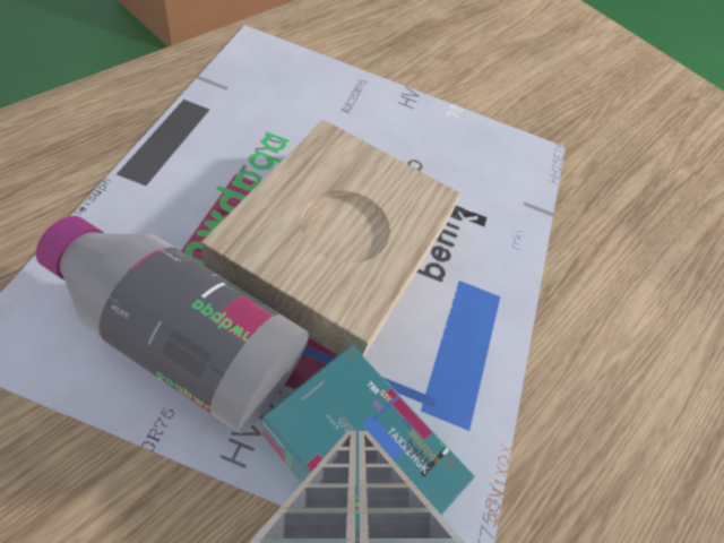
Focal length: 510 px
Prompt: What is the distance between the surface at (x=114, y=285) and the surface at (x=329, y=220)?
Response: 11.8 centimetres

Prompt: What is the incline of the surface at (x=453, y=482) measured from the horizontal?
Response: 0 deg

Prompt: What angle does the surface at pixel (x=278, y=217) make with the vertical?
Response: 90 deg

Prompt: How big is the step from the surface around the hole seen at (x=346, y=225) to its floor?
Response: 0.5 centimetres

